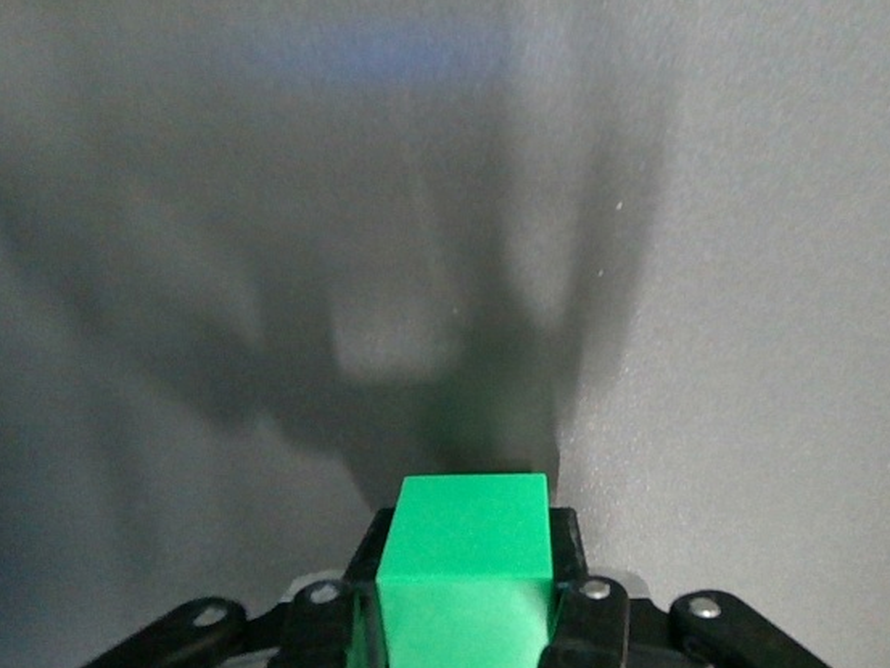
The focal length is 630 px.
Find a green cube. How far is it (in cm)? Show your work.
Pixel: (467, 581)
Endpoints: (379, 590), (552, 585)
Apparent size = √((552 − 379)² + (590 − 585)²) = 173 px
True size ≈ 3.3 cm
Distance from the camera = focal length × true size ÷ apparent size = 630 × 3.3 ÷ 173 = 12.0 cm
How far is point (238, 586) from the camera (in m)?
0.18
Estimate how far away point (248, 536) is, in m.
0.17
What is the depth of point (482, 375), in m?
0.15
